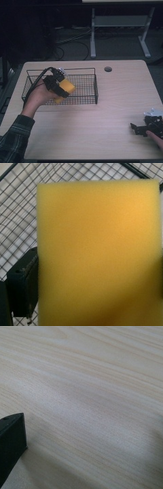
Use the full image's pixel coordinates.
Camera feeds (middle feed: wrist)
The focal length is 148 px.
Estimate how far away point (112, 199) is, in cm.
7.1
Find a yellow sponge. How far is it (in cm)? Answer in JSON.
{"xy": [98, 254], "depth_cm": 7.2}
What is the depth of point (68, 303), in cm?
7.1
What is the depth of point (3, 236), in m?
0.231
